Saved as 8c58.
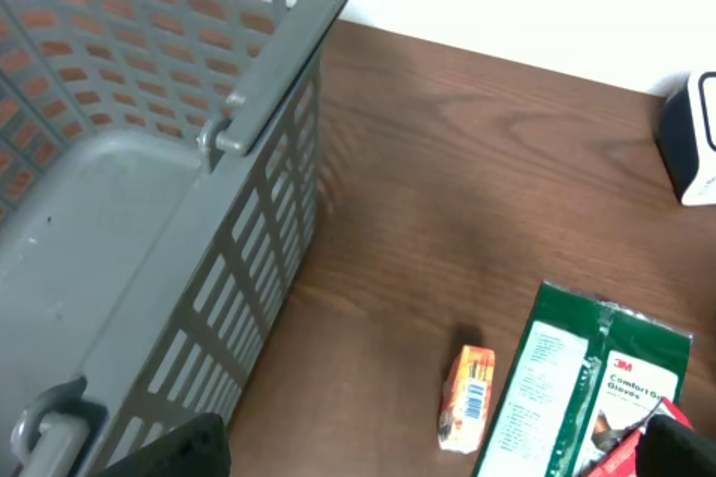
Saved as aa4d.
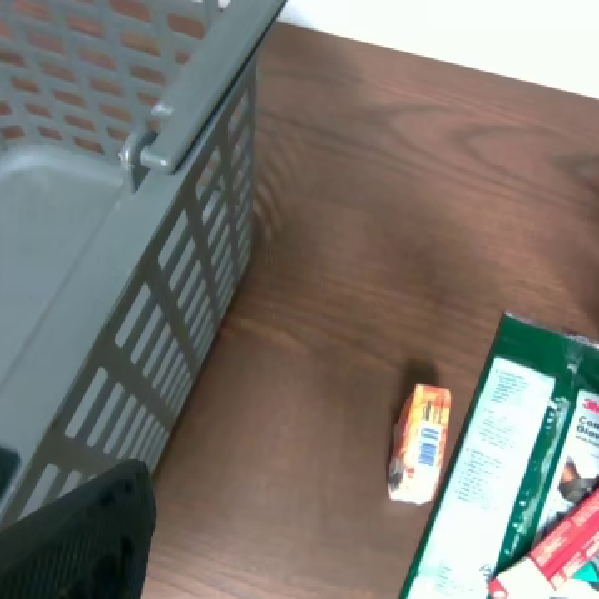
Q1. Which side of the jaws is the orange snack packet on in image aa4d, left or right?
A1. Right

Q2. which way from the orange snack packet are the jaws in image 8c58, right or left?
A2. Left

